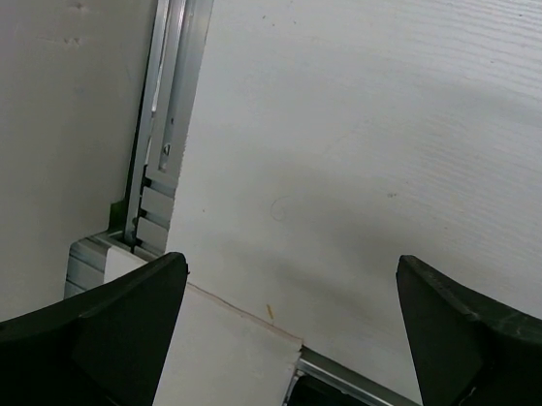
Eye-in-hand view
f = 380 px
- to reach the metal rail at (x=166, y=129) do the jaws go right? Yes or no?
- No.
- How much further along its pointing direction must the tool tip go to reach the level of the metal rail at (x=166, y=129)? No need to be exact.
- Around 170 millimeters.
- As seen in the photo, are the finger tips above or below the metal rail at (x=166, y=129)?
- Below.
